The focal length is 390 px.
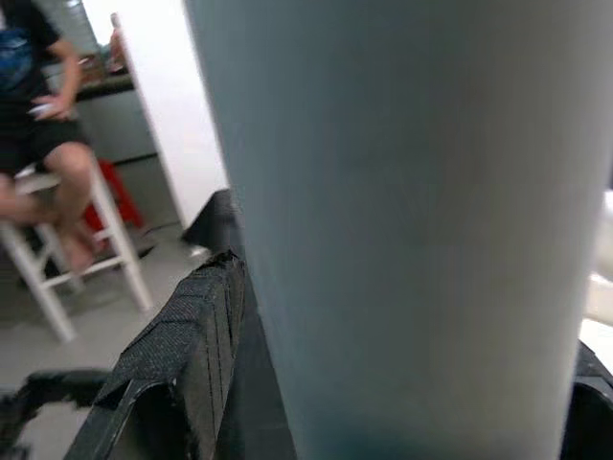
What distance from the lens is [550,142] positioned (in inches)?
1.74

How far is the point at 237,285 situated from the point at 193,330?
25 millimetres

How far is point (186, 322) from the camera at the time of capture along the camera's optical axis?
70 millimetres

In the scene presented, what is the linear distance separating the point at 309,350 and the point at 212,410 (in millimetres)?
27

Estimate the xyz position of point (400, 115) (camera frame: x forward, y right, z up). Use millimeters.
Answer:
(43, 10, 12)

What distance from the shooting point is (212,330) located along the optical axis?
0.07 m

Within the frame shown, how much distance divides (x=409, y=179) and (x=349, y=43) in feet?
0.05

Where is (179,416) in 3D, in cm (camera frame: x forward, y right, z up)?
(6.1, -2.0, -3.1)

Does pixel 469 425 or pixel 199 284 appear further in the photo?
pixel 199 284

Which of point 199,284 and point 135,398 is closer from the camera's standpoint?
point 135,398

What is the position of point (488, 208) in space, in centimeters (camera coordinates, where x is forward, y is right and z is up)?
(4.6, 2.2, 0.2)

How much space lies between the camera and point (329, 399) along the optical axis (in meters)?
0.06

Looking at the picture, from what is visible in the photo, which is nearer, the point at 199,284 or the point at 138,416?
the point at 138,416

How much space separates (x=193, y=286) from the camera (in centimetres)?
8.0

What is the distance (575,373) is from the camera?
6.1cm

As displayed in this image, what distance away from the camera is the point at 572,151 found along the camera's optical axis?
0.149 feet

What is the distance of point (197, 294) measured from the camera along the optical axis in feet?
0.25

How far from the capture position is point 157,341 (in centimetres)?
6.6
